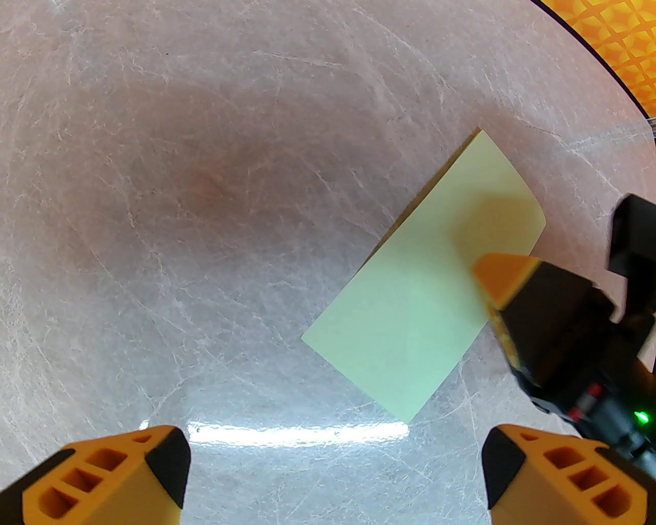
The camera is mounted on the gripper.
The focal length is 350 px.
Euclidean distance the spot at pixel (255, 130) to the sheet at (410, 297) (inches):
5.5
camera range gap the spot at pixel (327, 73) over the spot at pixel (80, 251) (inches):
1.5
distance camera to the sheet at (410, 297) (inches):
8.4
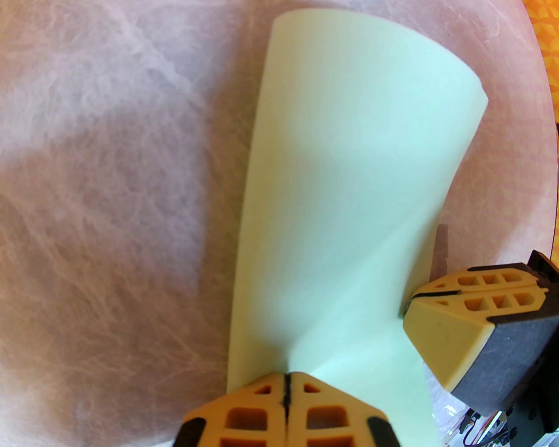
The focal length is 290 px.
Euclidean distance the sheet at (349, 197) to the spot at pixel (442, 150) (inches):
2.1
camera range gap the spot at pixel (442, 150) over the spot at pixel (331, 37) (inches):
1.4
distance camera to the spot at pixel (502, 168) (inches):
5.7
